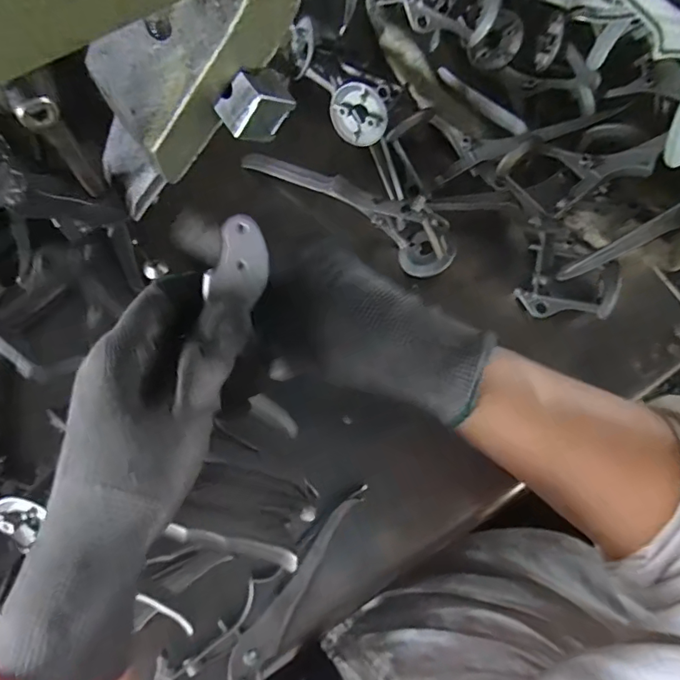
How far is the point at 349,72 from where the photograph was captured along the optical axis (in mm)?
396

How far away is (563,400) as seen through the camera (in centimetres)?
25.8

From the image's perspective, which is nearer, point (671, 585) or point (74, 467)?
point (74, 467)

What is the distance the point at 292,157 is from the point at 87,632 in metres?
0.37

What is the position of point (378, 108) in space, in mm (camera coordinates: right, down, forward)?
(27, -165, 356)

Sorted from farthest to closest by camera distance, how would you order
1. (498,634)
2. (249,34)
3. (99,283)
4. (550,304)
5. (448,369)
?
(550,304) > (498,634) > (99,283) > (448,369) > (249,34)

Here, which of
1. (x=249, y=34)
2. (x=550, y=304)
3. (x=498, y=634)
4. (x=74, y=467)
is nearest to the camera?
(x=249, y=34)

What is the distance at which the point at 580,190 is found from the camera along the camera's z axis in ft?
1.16

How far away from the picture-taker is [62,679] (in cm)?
17.4

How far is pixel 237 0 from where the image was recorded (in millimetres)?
158

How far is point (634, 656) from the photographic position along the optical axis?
8.11 inches

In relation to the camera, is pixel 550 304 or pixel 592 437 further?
pixel 550 304

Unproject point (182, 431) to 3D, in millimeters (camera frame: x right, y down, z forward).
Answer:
(-61, 36, 194)

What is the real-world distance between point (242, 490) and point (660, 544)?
23.7 centimetres

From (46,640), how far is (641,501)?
264 mm

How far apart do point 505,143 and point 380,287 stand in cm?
20.8

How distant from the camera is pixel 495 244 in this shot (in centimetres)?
43.5

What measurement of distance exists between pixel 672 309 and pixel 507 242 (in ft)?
0.47

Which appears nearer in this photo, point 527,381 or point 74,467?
point 74,467

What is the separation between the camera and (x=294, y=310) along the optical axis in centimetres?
24.8

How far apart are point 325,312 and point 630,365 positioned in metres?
0.28

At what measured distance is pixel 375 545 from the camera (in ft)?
1.15

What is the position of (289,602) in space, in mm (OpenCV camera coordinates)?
(-31, 162, 308)
